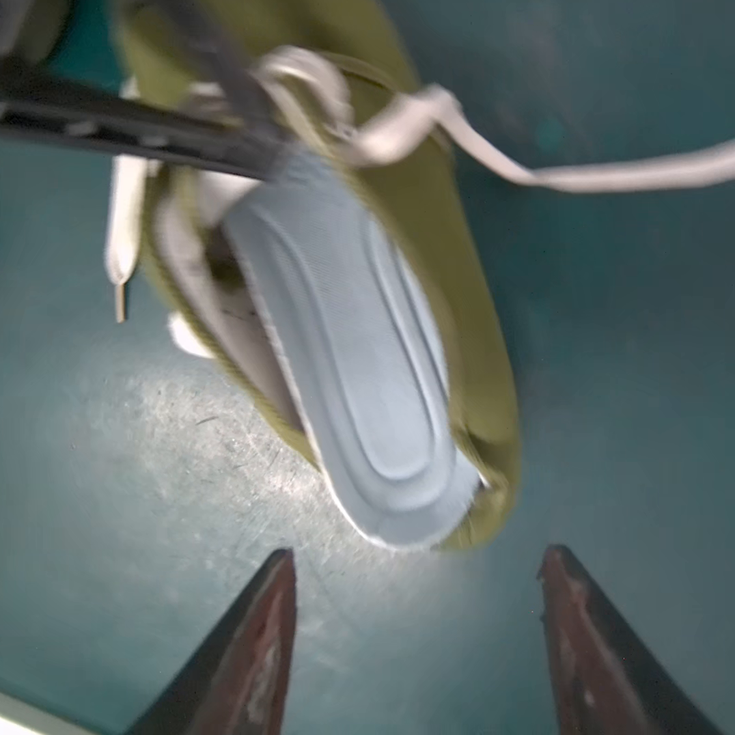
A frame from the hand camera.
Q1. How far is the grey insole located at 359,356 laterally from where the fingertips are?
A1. Left: 21 mm

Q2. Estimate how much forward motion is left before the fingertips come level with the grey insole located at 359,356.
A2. 86 mm

